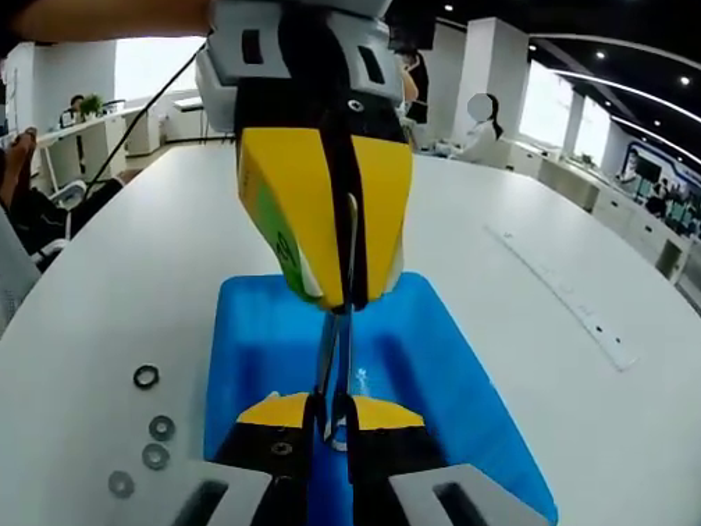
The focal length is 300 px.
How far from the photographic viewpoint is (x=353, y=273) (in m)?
0.077

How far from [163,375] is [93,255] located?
0.635ft

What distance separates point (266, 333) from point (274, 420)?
0.313ft

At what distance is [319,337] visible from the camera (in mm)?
185

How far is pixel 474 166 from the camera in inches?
32.62

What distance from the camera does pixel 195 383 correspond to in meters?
0.148

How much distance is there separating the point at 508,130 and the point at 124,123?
17.011 feet

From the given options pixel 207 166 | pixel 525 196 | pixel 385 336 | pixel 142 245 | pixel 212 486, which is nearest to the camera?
pixel 212 486

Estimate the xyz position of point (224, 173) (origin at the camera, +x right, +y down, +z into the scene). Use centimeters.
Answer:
(-21.8, -15.8, 46.4)

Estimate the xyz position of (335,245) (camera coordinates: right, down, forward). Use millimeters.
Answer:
(-4, -4, 71)

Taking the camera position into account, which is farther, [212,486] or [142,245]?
[142,245]

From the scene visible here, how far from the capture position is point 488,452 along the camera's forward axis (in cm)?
10.4

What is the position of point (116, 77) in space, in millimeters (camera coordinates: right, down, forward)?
(-3517, -2877, 2714)

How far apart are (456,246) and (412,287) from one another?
18.7 centimetres

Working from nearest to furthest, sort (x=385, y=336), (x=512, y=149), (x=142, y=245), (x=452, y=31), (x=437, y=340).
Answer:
(x=437, y=340)
(x=385, y=336)
(x=142, y=245)
(x=512, y=149)
(x=452, y=31)

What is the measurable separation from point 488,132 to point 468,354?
2.165 metres

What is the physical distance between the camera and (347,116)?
8.3 centimetres

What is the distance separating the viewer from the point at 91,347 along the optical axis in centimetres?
14.2

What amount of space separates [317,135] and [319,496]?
14.8 cm

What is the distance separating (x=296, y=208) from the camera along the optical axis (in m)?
0.068

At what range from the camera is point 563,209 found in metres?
0.648

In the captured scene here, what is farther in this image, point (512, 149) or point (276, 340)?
point (512, 149)

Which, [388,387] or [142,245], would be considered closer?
[388,387]
